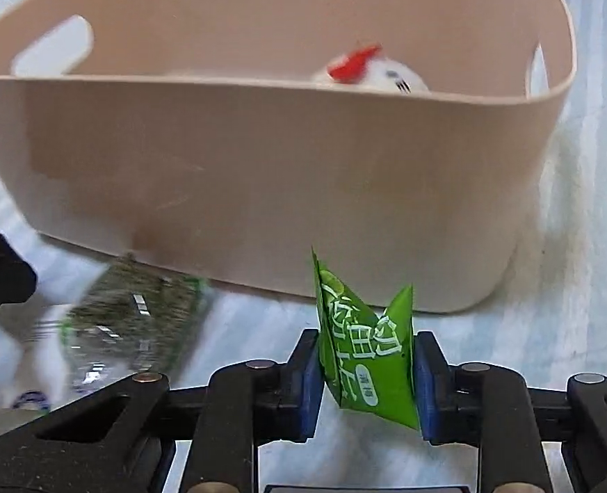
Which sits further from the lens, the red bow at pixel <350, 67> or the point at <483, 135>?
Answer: The red bow at pixel <350, 67>, I'd say.
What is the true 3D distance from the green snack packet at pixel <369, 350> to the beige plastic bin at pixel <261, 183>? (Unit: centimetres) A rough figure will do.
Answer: Around 8 centimeters, point to point.
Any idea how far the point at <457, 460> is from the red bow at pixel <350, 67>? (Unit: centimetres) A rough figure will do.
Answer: About 22 centimeters, straight-line.
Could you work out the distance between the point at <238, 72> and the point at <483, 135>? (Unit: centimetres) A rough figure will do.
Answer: Close to 26 centimeters.
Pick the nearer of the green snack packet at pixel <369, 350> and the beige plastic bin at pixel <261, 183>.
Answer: Looks like the green snack packet.
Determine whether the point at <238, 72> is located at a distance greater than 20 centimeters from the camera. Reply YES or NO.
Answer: YES
